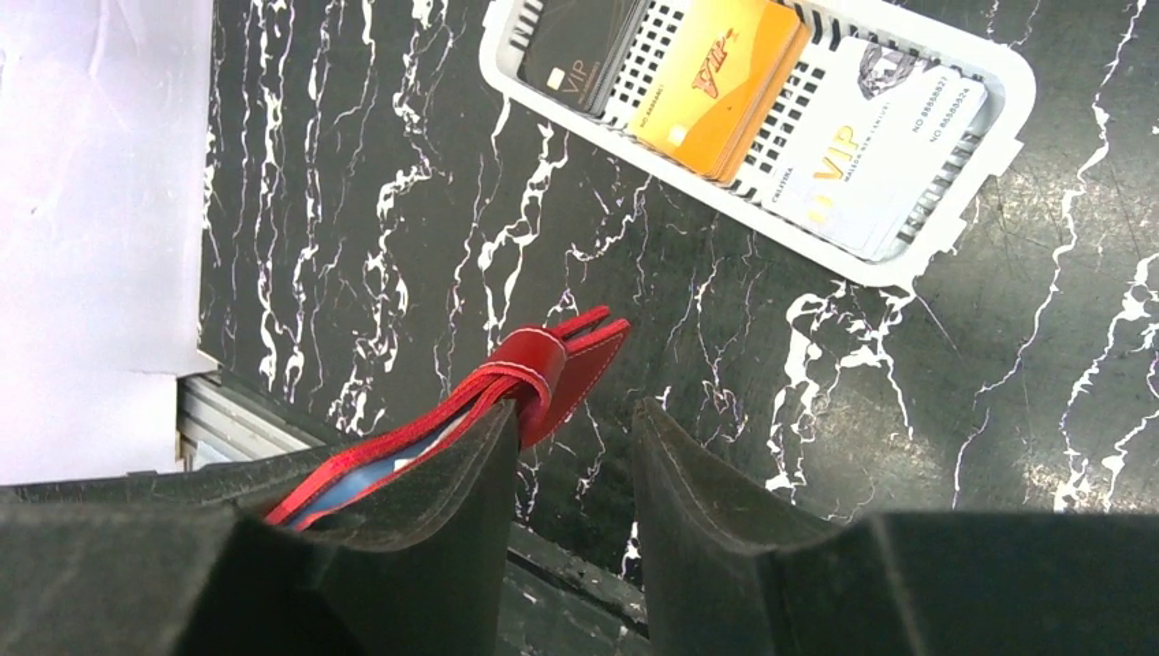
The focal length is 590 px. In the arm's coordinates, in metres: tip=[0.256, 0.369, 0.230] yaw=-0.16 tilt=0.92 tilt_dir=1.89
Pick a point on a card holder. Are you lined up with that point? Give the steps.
Card holder: at (547, 376)
Going straight down, the gripper lands at: (770, 337)
Gap right in the image ~ -0.008 m
Gap up in the image ~ 0.008 m, after correcting for the viewing angle (in raw pixels, the point is below the landing spot)
Image right, in the arm's axes = (cos(yaw), sin(yaw)) = (cos(-0.16), sin(-0.16)) = (0.987, -0.159)
Image up, in the arm's axes = (-sin(yaw), cos(yaw)) = (0.159, 0.987)
Move = gap right * image right + gap up * image up = -0.008 * (0.987, -0.159) + 0.008 * (0.159, 0.987) = (-0.007, 0.009) m
Target = tip + move = (0.256, 0.369) + (-0.007, 0.009) = (0.249, 0.378) m
Length of the move = sqrt((-0.007)**2 + 0.009**2) = 0.011 m
Lined up (within 0.02 m)? 0.011 < 0.02, so yes
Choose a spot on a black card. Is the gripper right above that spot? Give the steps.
Black card: at (581, 48)
Going straight down, the gripper lands at: (770, 337)
Gap right in the image ~ -0.105 m
Gap up in the image ~ 0.167 m
Image right, in the arm's axes = (cos(yaw), sin(yaw)) = (cos(-0.16), sin(-0.16)) = (0.987, -0.159)
Image up, in the arm's axes = (-sin(yaw), cos(yaw)) = (0.159, 0.987)
Move = gap right * image right + gap up * image up = -0.105 * (0.987, -0.159) + 0.167 * (0.159, 0.987) = (-0.077, 0.182) m
Target = tip + move = (0.256, 0.369) + (-0.077, 0.182) = (0.179, 0.551) m
Length of the move = sqrt((-0.077)**2 + 0.182**2) = 0.198 m
Lined up (within 0.02 m)? 0.198 >= 0.02, so no
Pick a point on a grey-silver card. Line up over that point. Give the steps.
Grey-silver card: at (876, 138)
Going straight down, the gripper lands at: (770, 337)
Gap right in the image ~ 0.053 m
Gap up in the image ~ 0.099 m
Image right, in the arm's axes = (cos(yaw), sin(yaw)) = (cos(-0.16), sin(-0.16)) = (0.987, -0.159)
Image up, in the arm's axes = (-sin(yaw), cos(yaw)) = (0.159, 0.987)
Move = gap right * image right + gap up * image up = 0.053 * (0.987, -0.159) + 0.099 * (0.159, 0.987) = (0.068, 0.089) m
Target = tip + move = (0.256, 0.369) + (0.068, 0.089) = (0.324, 0.458) m
Length of the move = sqrt(0.068**2 + 0.089**2) = 0.112 m
Lined up already (within 0.02 m)? 0.112 >= 0.02, so no
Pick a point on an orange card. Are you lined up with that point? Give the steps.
Orange card: at (718, 82)
Going straight down, the gripper lands at: (770, 337)
Gap right in the image ~ -0.023 m
Gap up in the image ~ 0.134 m
Image right, in the arm's axes = (cos(yaw), sin(yaw)) = (cos(-0.16), sin(-0.16)) = (0.987, -0.159)
Image up, in the arm's axes = (-sin(yaw), cos(yaw)) = (0.159, 0.987)
Move = gap right * image right + gap up * image up = -0.023 * (0.987, -0.159) + 0.134 * (0.159, 0.987) = (-0.001, 0.136) m
Target = tip + move = (0.256, 0.369) + (-0.001, 0.136) = (0.255, 0.505) m
Length of the move = sqrt((-0.001)**2 + 0.136**2) = 0.136 m
Lined up (within 0.02 m)? 0.136 >= 0.02, so no
